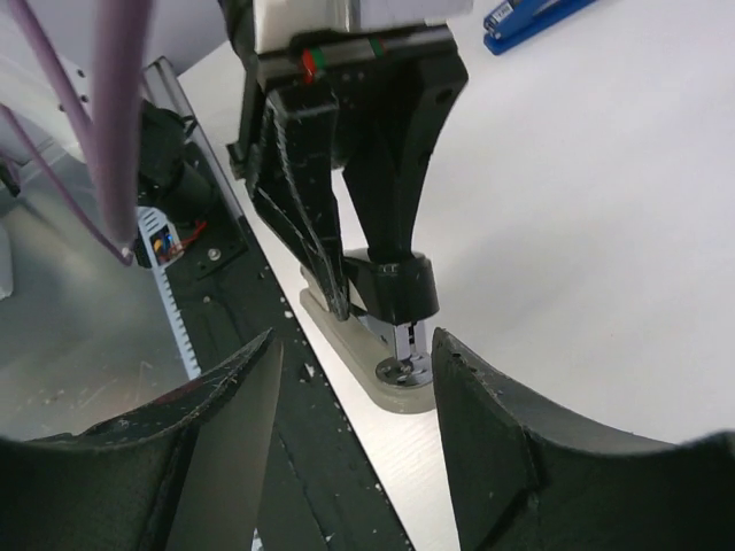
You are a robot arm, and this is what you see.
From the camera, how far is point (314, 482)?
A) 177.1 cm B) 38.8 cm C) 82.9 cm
B)
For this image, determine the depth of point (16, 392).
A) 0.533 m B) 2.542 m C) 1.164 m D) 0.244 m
A)
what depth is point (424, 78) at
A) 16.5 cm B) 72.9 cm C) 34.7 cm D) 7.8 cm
A)
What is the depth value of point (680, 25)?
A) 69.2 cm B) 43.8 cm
B)
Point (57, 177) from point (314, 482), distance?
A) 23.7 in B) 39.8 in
A)
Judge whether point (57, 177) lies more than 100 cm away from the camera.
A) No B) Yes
A)
